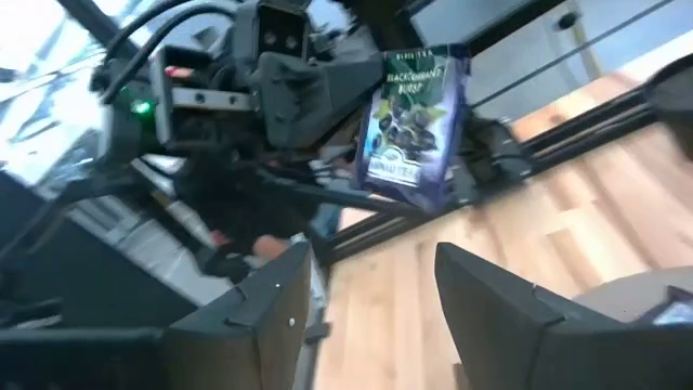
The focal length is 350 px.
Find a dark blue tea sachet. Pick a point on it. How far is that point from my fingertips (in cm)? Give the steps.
Where the fingertips would meet: pixel (377, 257), depth ≈ 10.9 cm
Dark blue tea sachet: pixel (415, 115), depth ≈ 17.4 cm
Forward = object depth - fingertip depth = 17.4 - 10.9 = 6.5 cm
Right of the fingertips ≈ 2.5 cm
Down from the fingertips ≈ -5.9 cm
Straight-line distance = sqrt(forward^2 + right^2 + down^2) = sqrt(6.5^2 + 2.5^2 + (-5.9)^2) = 9.1 cm
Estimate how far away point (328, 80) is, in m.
0.204
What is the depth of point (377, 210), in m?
0.670
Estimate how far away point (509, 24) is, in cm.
79.6
